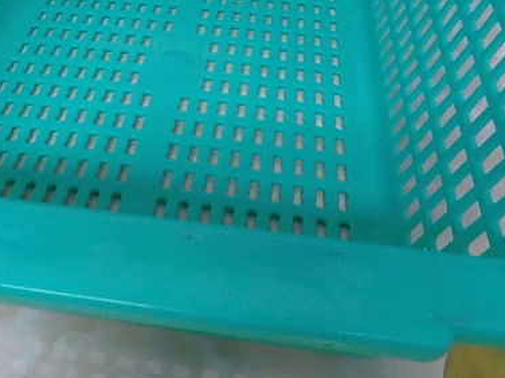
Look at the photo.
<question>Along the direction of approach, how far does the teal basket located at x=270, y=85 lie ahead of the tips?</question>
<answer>Roughly 7.0in</answer>
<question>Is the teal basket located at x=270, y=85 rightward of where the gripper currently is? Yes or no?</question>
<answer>Yes</answer>
